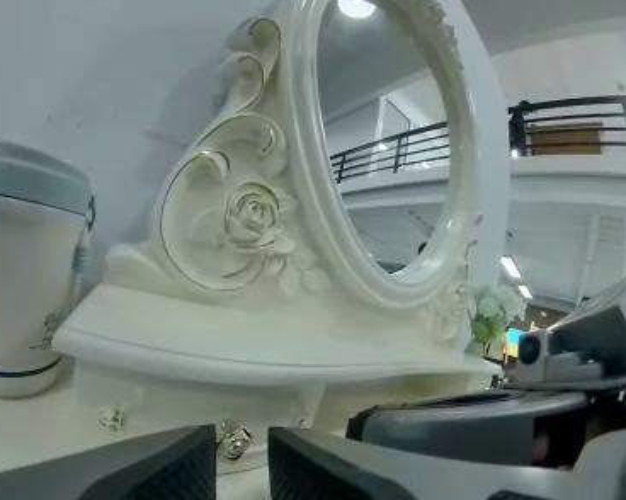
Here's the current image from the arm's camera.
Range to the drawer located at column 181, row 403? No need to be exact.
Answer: 4 inches.
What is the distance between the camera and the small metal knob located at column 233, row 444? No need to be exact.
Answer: 5 inches.
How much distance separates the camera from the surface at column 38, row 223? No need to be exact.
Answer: 4 inches.
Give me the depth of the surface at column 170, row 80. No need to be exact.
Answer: 10 inches.
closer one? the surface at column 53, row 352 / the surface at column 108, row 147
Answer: The surface at column 53, row 352.
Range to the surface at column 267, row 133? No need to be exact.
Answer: 10 inches.
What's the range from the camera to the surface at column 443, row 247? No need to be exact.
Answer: 21 inches.
